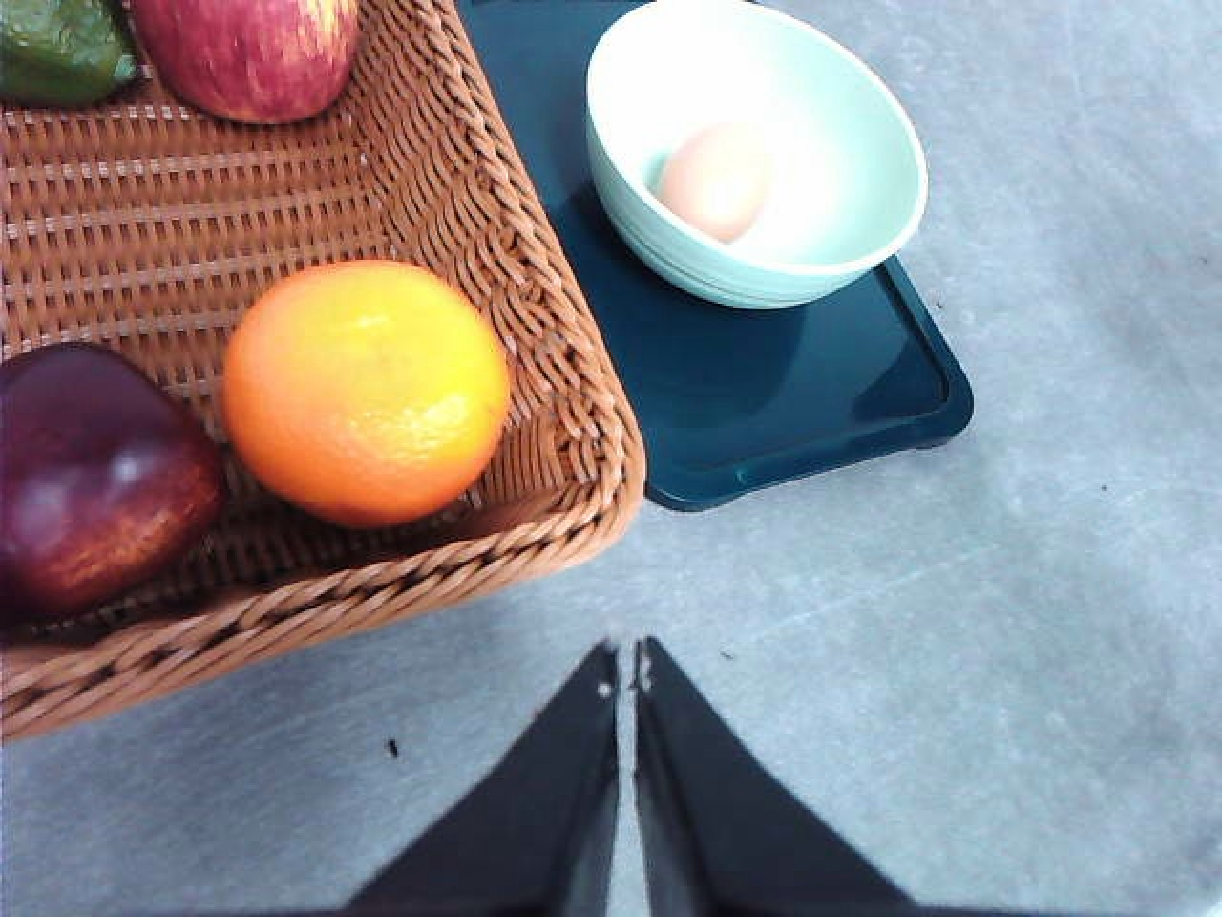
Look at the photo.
Suppose the red apple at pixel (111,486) leans over sideways onto the orange at pixel (367,377). Which side of the red apple should be propped, right or left, camera's view?
right
With depth measured from the camera, does `depth(the brown egg at pixel (715,182)) < depth(the orange at pixel (367,377))` hold?
no
If the red apple were pushed straight toward the brown egg at pixel (715,182), which way would it move from the camera's view, right or left?
right
If something struck the basket at pixel (155,214) on its left as seen in the photo, would the basket at pixel (155,214) move toward the edge or the middle of the frame?
the middle
Dragging both straight at the camera, does the red apple reach it before the brown egg at pixel (715,182)?
yes
